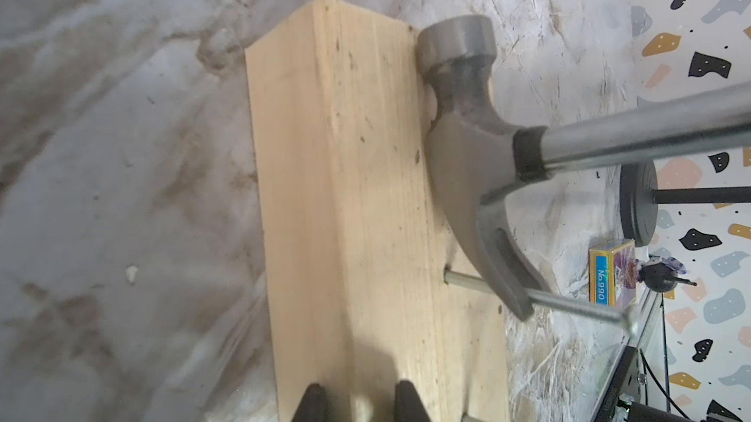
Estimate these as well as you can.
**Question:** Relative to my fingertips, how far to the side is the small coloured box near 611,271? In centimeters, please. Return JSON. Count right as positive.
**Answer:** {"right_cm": 23}

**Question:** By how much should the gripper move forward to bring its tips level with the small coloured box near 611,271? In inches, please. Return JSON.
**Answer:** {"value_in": 8}

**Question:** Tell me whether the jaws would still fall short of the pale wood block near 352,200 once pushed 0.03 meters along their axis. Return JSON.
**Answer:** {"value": false}

